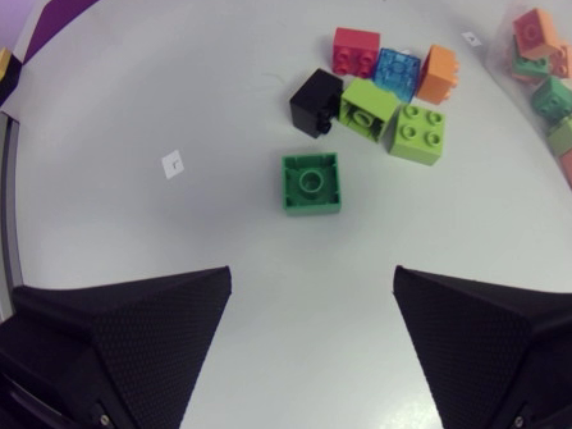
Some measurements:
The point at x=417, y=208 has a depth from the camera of 17.1 cm.
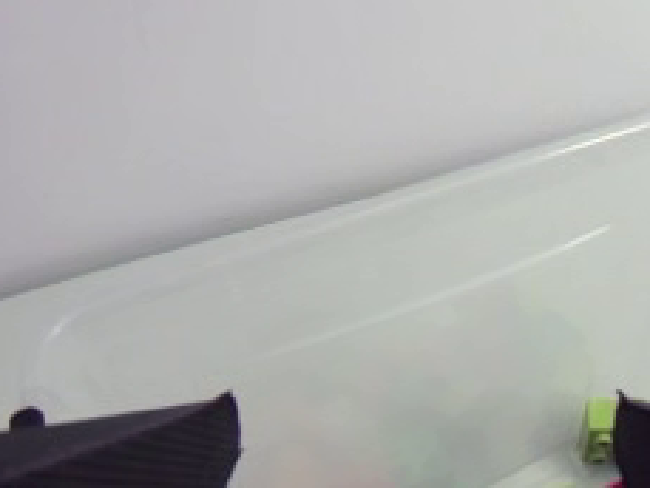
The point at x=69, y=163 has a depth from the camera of 43.6 cm.
